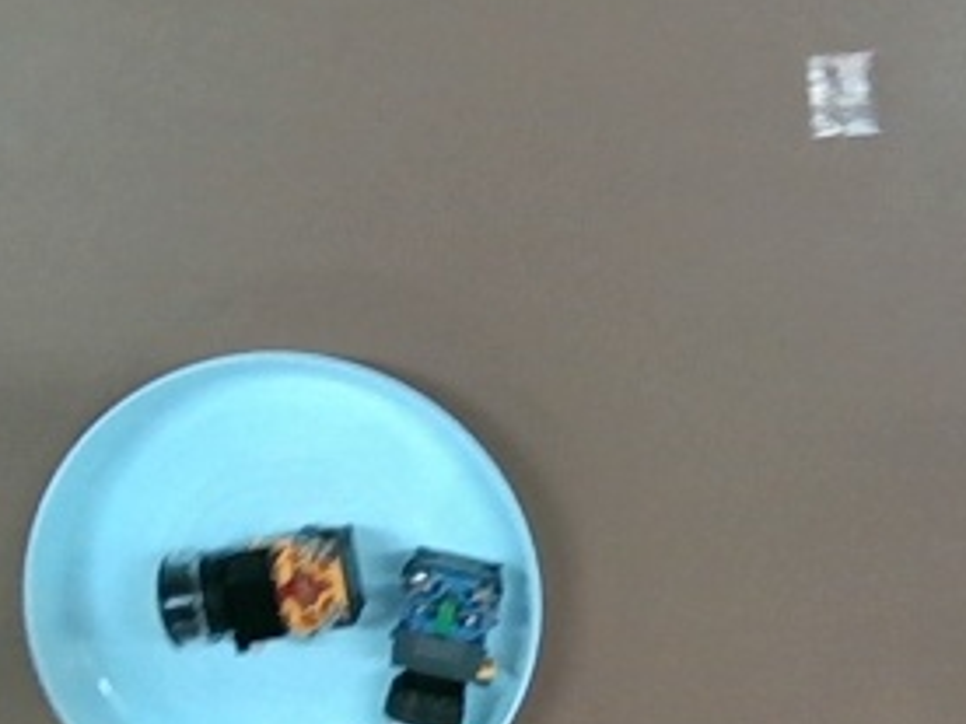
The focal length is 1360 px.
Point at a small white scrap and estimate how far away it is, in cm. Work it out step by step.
Pixel: (838, 96)
Opposite edges: (838, 52), (845, 139)
Span in pixels = sqrt((845 - 838)^2 + (139 - 52)^2) = 87 px
Real span ≈ 3.1 cm
Depth = focal length * real span / span in pixels = 1360 * 3.1 / 87 = 48.5 cm
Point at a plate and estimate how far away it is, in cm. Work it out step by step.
Pixel: (239, 466)
Opposite edges: (22, 598), (540, 598)
Span in pixels = 540 - 22 = 518 px
Real span ≈ 18.8 cm
Depth = focal length * real span / span in pixels = 1360 * 18.8 / 518 = 49.4 cm
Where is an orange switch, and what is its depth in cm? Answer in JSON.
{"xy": [274, 592], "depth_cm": 48.0}
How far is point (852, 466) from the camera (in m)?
0.511
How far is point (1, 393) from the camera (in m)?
0.495
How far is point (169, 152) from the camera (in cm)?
48.3
